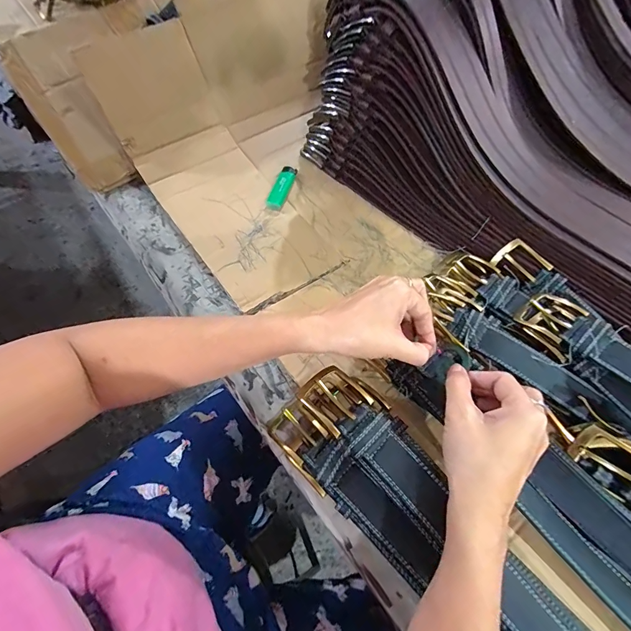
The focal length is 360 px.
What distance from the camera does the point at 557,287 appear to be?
39.2 centimetres

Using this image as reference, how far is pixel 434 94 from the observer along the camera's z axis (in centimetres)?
40.4

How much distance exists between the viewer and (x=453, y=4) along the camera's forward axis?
40.5 centimetres

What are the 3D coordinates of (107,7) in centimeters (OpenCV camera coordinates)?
(-29.4, -43.5, 50.4)

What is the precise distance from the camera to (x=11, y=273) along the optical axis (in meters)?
1.571

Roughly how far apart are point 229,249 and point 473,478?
36.5 cm

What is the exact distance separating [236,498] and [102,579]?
169 mm

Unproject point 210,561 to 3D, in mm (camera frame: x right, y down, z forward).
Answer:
(-104, 244, 353)

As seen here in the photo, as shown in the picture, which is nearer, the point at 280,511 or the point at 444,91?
the point at 444,91

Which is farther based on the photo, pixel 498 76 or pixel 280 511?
pixel 280 511

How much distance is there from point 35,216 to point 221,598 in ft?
6.420

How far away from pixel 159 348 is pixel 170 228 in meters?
0.254

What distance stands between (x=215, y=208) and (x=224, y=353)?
28.0 cm

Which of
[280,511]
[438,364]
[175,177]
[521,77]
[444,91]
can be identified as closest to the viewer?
[438,364]

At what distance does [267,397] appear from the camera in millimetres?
364

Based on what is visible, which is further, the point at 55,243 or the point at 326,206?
the point at 55,243

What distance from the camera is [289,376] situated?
381 mm

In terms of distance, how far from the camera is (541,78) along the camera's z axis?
0.450 meters

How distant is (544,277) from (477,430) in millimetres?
241

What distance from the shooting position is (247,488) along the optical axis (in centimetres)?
43.3

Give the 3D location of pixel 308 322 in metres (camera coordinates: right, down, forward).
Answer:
(-0.006, 0.006, 0.285)

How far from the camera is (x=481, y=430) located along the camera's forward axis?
0.827 feet

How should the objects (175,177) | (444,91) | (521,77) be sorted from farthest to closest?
(175,177)
(521,77)
(444,91)
